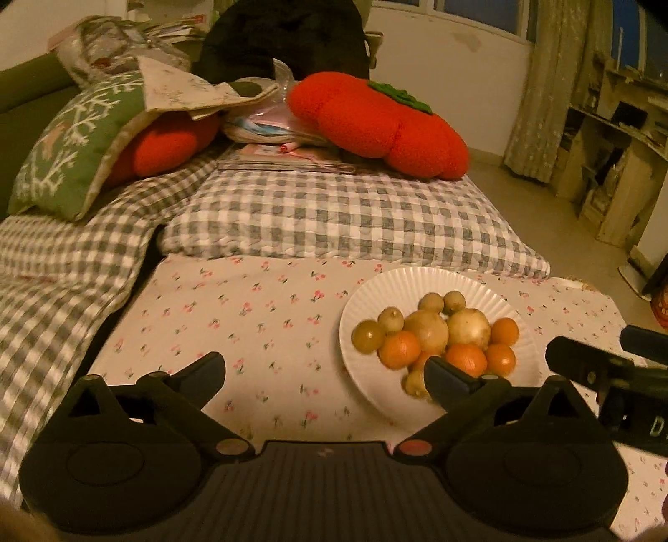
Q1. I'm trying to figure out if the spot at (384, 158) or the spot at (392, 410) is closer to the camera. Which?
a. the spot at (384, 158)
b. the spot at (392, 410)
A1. b. the spot at (392, 410)

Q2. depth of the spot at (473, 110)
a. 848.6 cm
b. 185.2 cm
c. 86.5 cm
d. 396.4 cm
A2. b. 185.2 cm

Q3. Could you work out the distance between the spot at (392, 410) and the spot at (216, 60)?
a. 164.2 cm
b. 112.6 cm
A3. b. 112.6 cm

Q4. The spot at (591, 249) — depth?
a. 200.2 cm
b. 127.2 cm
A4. b. 127.2 cm

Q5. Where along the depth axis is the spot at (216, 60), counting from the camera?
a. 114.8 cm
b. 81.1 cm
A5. b. 81.1 cm

